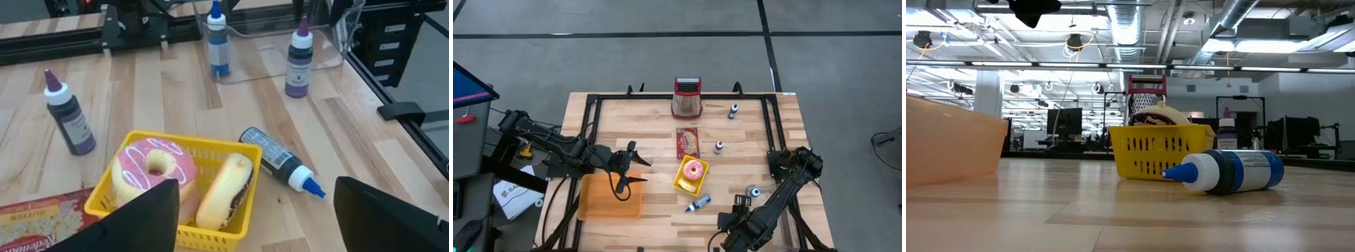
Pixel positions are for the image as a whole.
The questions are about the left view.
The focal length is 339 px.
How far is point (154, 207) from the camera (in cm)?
8.1
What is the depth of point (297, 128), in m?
0.469
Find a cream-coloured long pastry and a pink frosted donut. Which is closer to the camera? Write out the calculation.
Cream-coloured long pastry: pixel (223, 191), depth ≈ 29.9 cm
Pink frosted donut: pixel (155, 172), depth ≈ 34.6 cm
Depths: 29.9 < 34.6
Closer to the camera: cream-coloured long pastry
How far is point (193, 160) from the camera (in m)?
0.384
